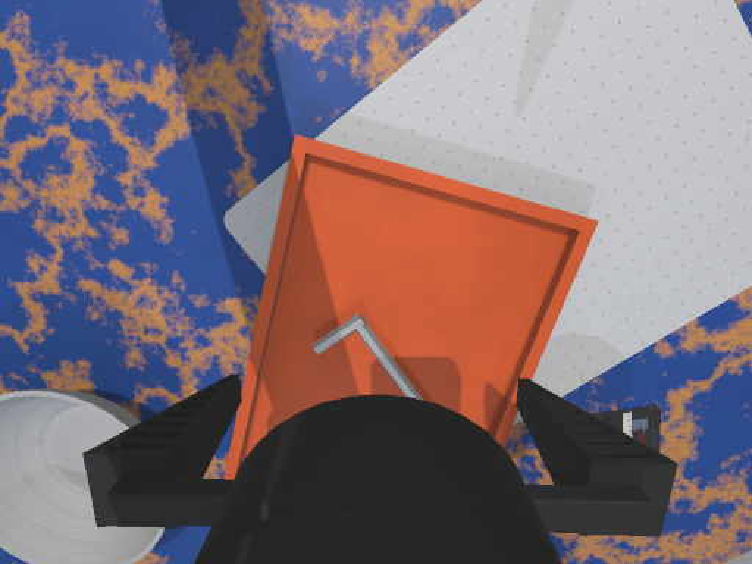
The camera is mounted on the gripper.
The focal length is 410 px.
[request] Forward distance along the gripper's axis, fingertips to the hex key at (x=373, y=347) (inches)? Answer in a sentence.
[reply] The along-axis distance from the fingertips to the hex key at (x=373, y=347) works out to 2.8 inches.
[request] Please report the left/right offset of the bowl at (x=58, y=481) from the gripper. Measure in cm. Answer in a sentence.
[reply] Relative to the jaws, the side-to-side position of the bowl at (x=58, y=481) is 20.8 centimetres to the left.
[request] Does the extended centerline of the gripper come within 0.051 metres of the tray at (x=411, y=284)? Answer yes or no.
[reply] Yes
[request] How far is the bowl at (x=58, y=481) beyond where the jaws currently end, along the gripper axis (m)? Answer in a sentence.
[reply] Only counting the approach direction, the bowl at (x=58, y=481) is forward of the fingertip plane by 0.082 metres.
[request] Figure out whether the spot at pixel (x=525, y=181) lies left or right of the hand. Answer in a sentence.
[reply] Relative to the end effector, the spot at pixel (x=525, y=181) falls on the right.
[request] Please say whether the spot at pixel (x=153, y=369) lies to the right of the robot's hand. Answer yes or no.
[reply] No
